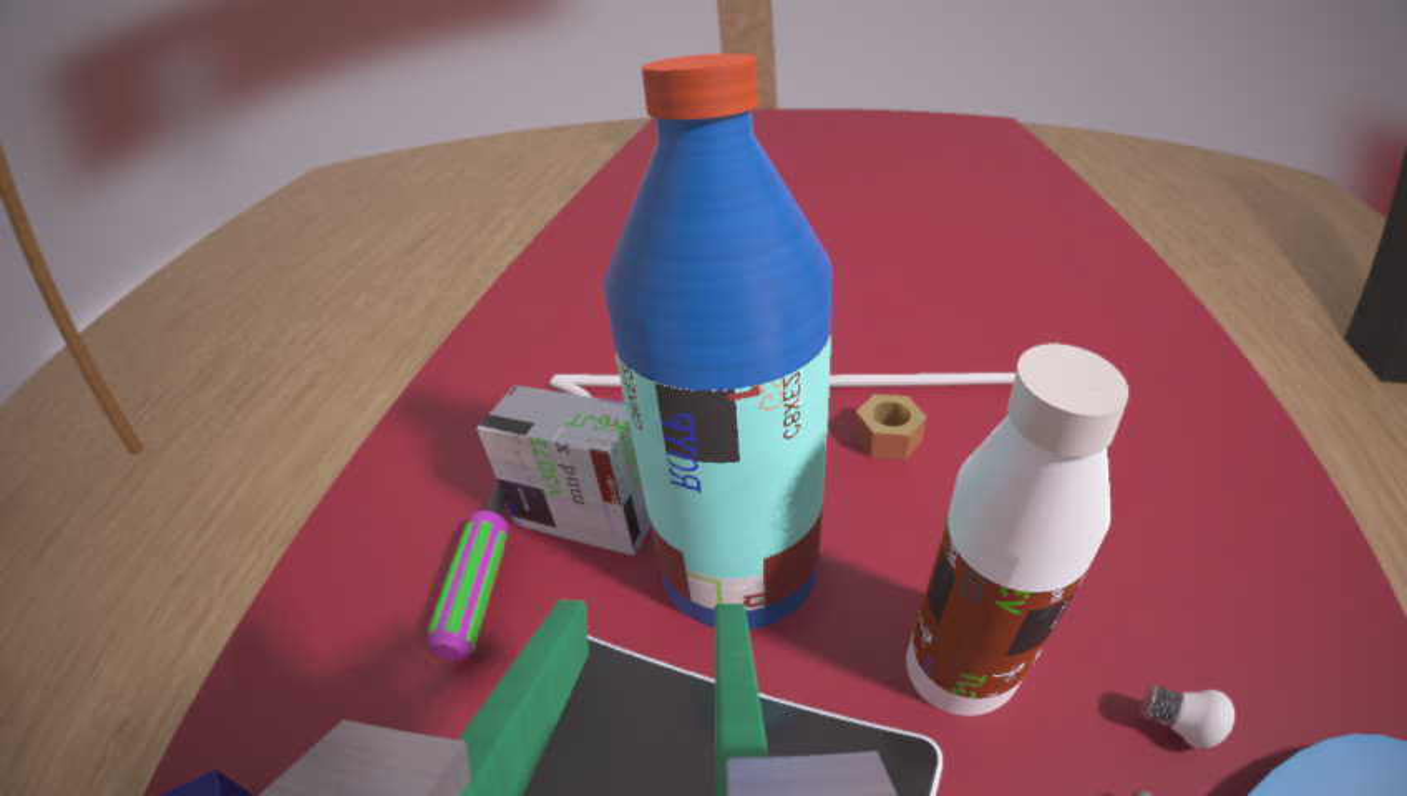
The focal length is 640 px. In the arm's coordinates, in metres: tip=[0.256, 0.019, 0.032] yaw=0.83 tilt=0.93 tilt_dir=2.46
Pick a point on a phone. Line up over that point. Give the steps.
Phone: pixel (669, 735)
Spot straight below the gripper: (695, 776)
Gap right in the picture ~ -0.009 m
Gap up in the picture ~ 0.016 m
Picture right, in the arm's axes = (cos(yaw), sin(yaw)) = (cos(0.83), sin(0.83)) = (0.675, 0.738)
Picture up, in the arm's axes = (-sin(yaw), cos(yaw)) = (-0.738, 0.675)
Move = gap right * picture right + gap up * picture up = -0.009 * (0.675, 0.738) + 0.016 * (-0.738, 0.675) = (-0.018, 0.004) m
Target = tip + move = (0.256, 0.019) + (-0.018, 0.004) = (0.238, 0.023) m
Distance to move = sqrt((-0.018)**2 + 0.004**2) = 0.018 m
Lined up already (within 0.02 m)? 0.018 < 0.02, so yes
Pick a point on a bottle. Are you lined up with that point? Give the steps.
Bottle: pixel (722, 349)
Spot straight below the gripper: (695, 776)
Gap right in the picture ~ 0.019 m
Gap up in the picture ~ 0.066 m
Picture right, in the arm's axes = (cos(yaw), sin(yaw)) = (cos(0.83), sin(0.83)) = (0.675, 0.738)
Picture up, in the arm's axes = (-sin(yaw), cos(yaw)) = (-0.738, 0.675)
Move = gap right * picture right + gap up * picture up = 0.019 * (0.675, 0.738) + 0.066 * (-0.738, 0.675) = (-0.036, 0.059) m
Target = tip + move = (0.256, 0.019) + (-0.036, 0.059) = (0.220, 0.078) m
Distance to move = sqrt((-0.036)**2 + 0.059**2) = 0.069 m
Lined up (within 0.02 m)? 0.069 >= 0.02, so no
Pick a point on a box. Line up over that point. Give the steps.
Box: pixel (568, 466)
Spot straight below the gripper: (695, 776)
Gap right in the picture ~ -0.050 m
Gap up in the picture ~ 0.114 m
Picture right, in the arm's axes = (cos(yaw), sin(yaw)) = (cos(0.83), sin(0.83)) = (0.675, 0.738)
Picture up, in the arm's axes = (-sin(yaw), cos(yaw)) = (-0.738, 0.675)
Move = gap right * picture right + gap up * picture up = -0.050 * (0.675, 0.738) + 0.114 * (-0.738, 0.675) = (-0.118, 0.040) m
Target = tip + move = (0.256, 0.019) + (-0.118, 0.040) = (0.138, 0.059) m
Distance to move = sqrt((-0.118)**2 + 0.040**2) = 0.125 m
Lined up already (within 0.02 m)? 0.125 >= 0.02, so no
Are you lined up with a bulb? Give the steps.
Bulb: pixel (1190, 713)
Spot straight below the gripper: (695, 776)
Gap right in the picture ~ 0.184 m
Gap up in the picture ~ -0.011 m (measured in the arm's xy plane; from this camera angle, the point appears above the landing spot)
Picture right, in the arm's axes = (cos(yaw), sin(yaw)) = (cos(0.83), sin(0.83)) = (0.675, 0.738)
Picture up, in the arm's axes = (-sin(yaw), cos(yaw)) = (-0.738, 0.675)
Move = gap right * picture right + gap up * picture up = 0.184 * (0.675, 0.738) + (-0.011) * (-0.738, 0.675) = (0.132, 0.128) m
Target = tip + move = (0.256, 0.019) + (0.132, 0.128) = (0.388, 0.147) m
Distance to move = sqrt(0.132**2 + 0.128**2) = 0.184 m
Lined up (within 0.02 m)? 0.184 >= 0.02, so no
